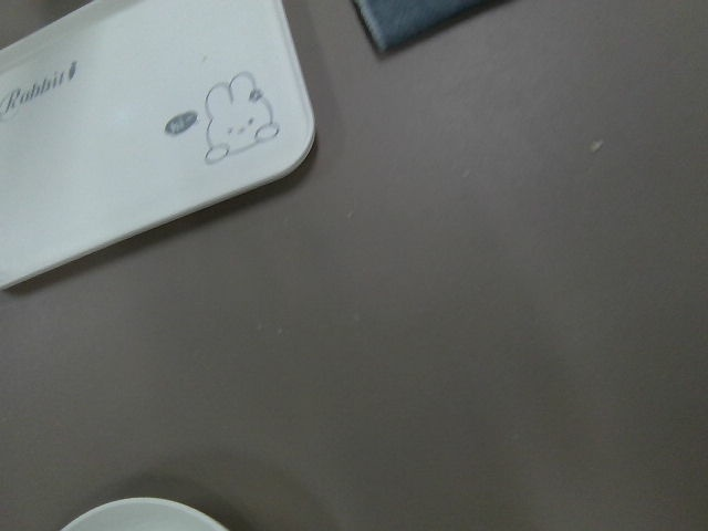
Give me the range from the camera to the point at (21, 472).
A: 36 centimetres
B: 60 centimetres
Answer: A
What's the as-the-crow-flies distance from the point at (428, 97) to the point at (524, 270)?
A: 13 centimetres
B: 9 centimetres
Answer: A
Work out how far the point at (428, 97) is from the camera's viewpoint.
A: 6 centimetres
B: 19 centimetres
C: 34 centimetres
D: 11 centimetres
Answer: C
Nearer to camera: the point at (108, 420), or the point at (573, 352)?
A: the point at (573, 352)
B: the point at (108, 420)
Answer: A
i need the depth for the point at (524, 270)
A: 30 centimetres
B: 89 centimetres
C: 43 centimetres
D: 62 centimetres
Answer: A
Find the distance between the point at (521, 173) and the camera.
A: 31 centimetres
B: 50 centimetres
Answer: A
